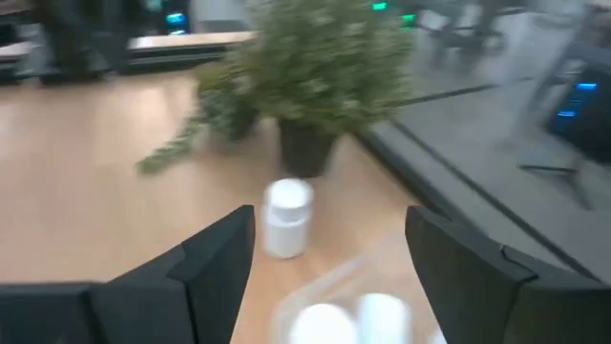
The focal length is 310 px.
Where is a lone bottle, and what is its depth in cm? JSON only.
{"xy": [285, 219], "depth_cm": 26.5}
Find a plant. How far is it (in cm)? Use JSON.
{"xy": [320, 71], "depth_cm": 25.6}
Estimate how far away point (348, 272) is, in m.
0.295
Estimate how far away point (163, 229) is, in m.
0.307
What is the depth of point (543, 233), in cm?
154.2
